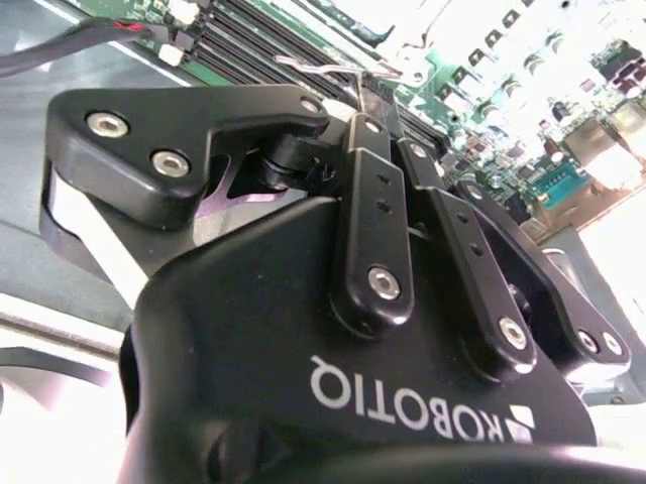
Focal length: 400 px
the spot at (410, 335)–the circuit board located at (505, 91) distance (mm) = 167
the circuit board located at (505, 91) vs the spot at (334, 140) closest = spot at (334, 140)
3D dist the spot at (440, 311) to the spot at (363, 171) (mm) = 40
